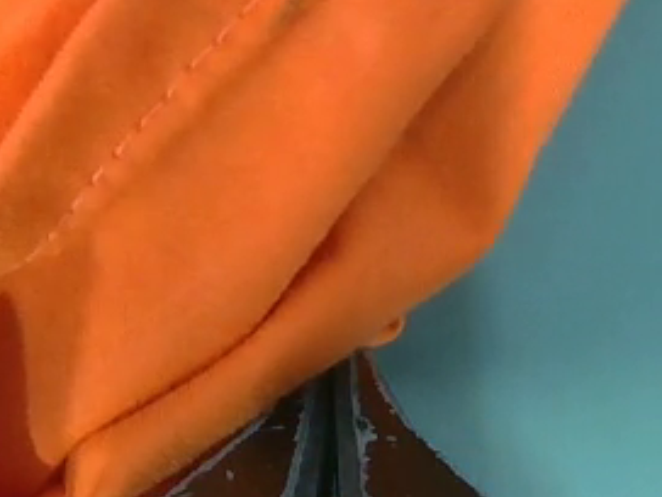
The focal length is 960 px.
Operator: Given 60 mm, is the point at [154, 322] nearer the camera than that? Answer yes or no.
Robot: no
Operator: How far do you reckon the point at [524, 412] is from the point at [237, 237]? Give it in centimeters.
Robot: 5.7 cm
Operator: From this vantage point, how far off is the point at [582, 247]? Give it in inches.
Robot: 5.2 in
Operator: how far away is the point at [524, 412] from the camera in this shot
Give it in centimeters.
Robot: 14.7 cm
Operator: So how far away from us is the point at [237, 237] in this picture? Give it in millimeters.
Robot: 118 mm
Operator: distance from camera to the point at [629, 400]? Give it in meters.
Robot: 0.143 m
